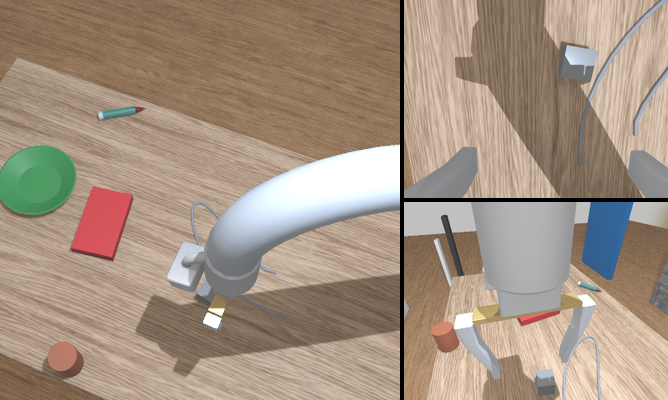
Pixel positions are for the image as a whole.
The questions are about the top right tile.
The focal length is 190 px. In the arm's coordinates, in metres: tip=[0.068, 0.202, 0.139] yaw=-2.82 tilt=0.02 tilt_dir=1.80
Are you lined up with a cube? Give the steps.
Cube: at (576, 63)
Going straight down, the gripper lands at: (543, 96)
Gap right in the picture ≈ 0.032 m
Gap up in the picture ≈ 0.045 m
Picture right, in the arm's axes = (cos(yaw), sin(yaw)) = (cos(-2.82), sin(-2.82)) = (-0.949, -0.316)
Picture up, in the arm's axes = (-sin(yaw), cos(yaw)) = (0.316, -0.949)
Move = gap right × picture right + gap up × picture up = 0.032 × (-0.949, -0.316) + 0.045 × (0.316, -0.949) = (-0.016, -0.053) m
Target = tip + move = (0.068, 0.202) + (-0.016, -0.053) = (0.052, 0.149) m
Distance to move = √((-0.016)² + (-0.053)²) = 0.055 m
Lined up (within 0.02 m)? 0.055 ≥ 0.02, so no
